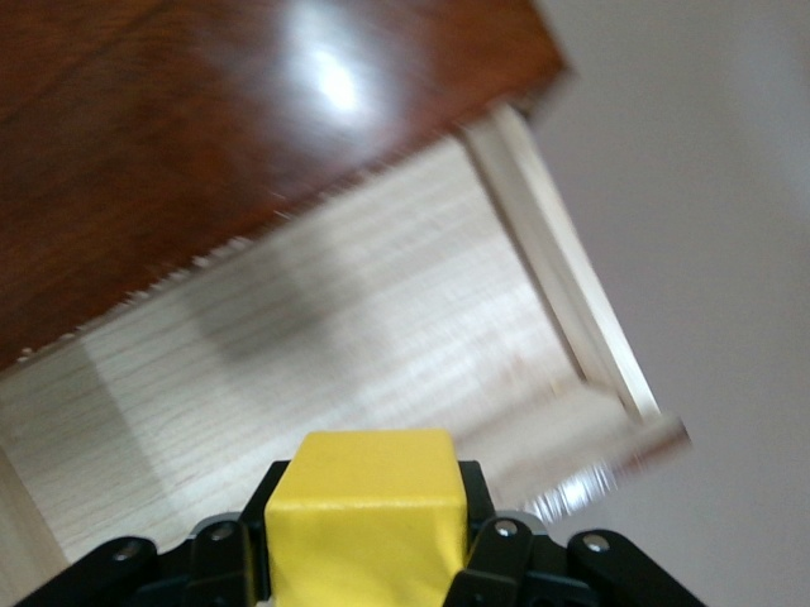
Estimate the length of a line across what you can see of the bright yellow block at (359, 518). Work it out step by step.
Physical size ≈ 4.8 cm
Endpoints: (266, 518), (465, 518)
Size in the image = 465 − 266 = 199 px
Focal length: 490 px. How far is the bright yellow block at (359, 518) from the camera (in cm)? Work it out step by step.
Distance = focal length × physical size / size in the image = 490 × 4.8 / 199 = 11.8 cm
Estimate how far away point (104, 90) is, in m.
0.18
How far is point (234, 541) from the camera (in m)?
0.11
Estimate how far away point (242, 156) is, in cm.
17.8
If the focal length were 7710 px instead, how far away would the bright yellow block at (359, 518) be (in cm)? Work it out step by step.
Distance = focal length × physical size / size in the image = 7710 × 4.8 / 199 = 186.0 cm
